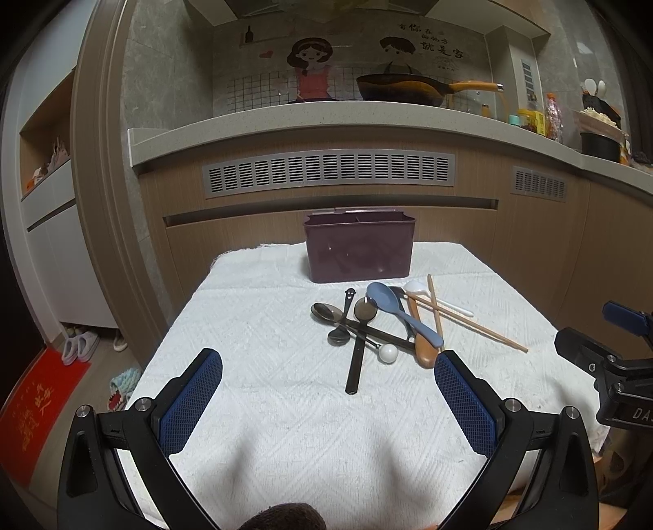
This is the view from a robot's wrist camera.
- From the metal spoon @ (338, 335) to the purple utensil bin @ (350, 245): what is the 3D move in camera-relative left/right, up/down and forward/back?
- right by 0.9 in, up by 4.8 in, forward by 3.8 in
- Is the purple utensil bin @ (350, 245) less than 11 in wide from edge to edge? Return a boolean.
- true
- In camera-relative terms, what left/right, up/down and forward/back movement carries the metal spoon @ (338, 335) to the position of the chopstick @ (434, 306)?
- right by 5.4 in, up by 1.2 in, forward by 1.3 in
